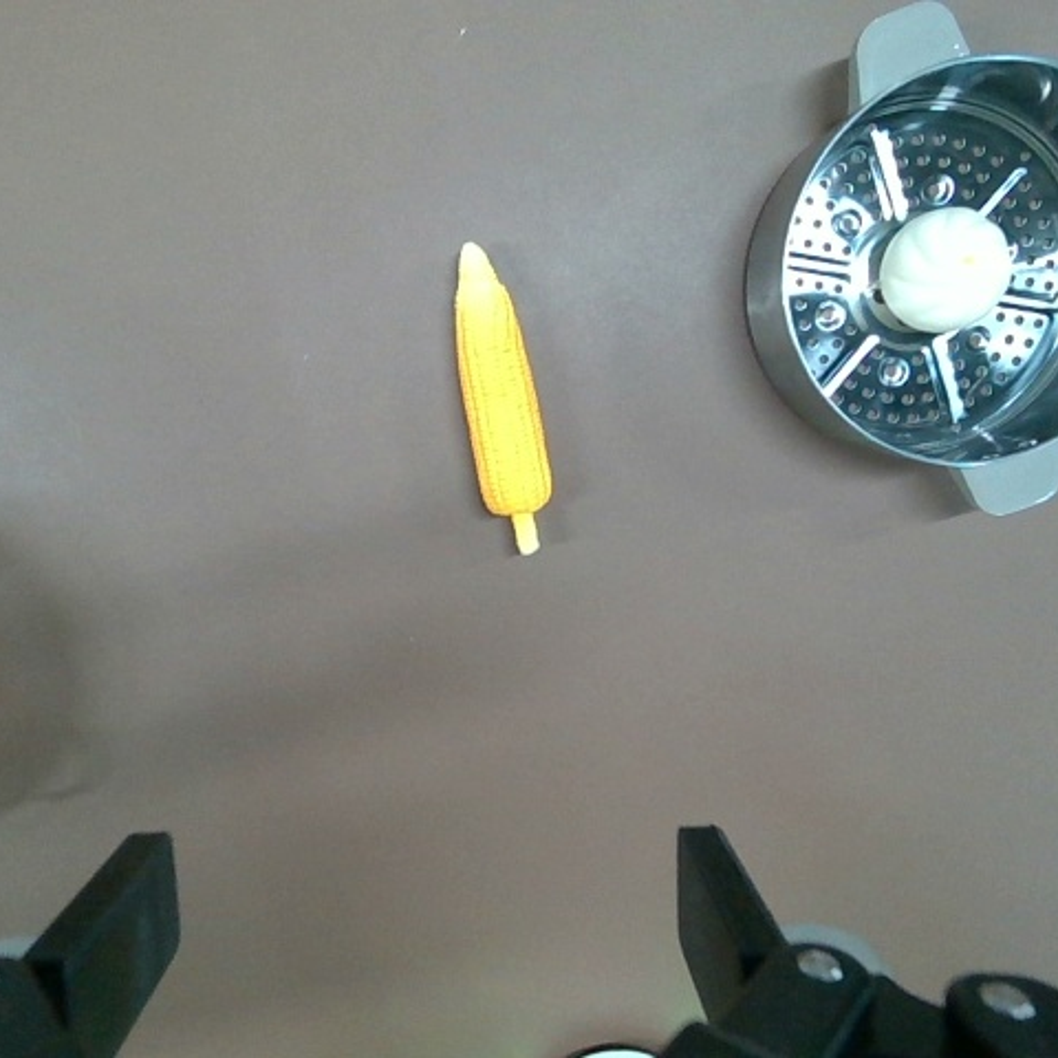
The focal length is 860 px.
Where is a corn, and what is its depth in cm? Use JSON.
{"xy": [497, 384], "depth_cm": 55.6}
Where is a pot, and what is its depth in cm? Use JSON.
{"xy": [1017, 148], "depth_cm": 56.1}
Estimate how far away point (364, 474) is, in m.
0.61
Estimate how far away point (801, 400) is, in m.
0.57
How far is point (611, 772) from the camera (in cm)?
64.6
